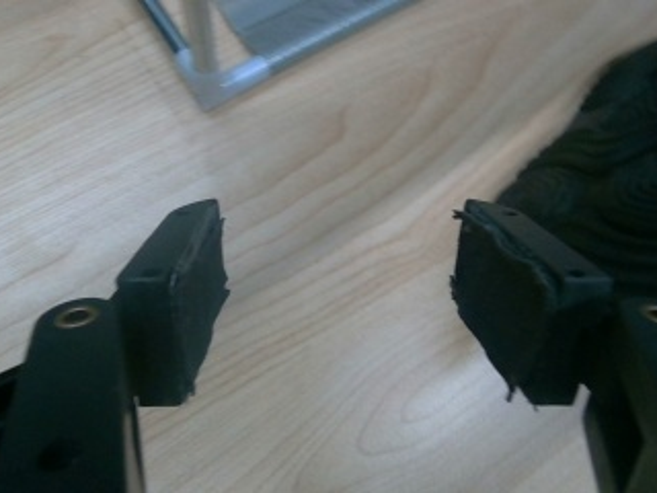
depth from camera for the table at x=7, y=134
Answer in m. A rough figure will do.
Looks like 0.19 m.
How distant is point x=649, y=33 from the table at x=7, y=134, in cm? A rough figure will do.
Somewhere around 33 cm.
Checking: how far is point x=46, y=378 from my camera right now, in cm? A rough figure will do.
Looks like 6 cm.
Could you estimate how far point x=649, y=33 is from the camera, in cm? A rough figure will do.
It's about 25 cm away.
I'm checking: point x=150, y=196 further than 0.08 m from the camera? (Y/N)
Y
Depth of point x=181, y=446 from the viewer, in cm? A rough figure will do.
Close to 17 cm.
